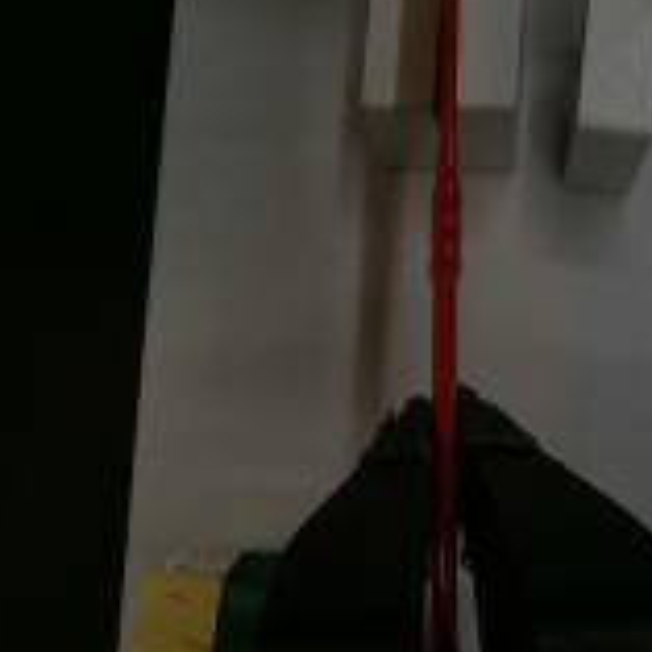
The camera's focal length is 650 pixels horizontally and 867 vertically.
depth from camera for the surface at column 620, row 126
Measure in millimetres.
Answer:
169 mm
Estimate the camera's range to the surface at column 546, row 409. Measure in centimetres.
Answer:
19.7 cm
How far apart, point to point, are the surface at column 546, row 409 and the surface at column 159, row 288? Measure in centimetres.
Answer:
13.7 cm
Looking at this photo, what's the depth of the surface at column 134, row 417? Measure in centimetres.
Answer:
23.4 cm
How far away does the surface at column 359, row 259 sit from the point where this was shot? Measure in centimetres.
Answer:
22.1 cm
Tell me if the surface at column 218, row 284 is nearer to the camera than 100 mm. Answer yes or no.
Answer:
no
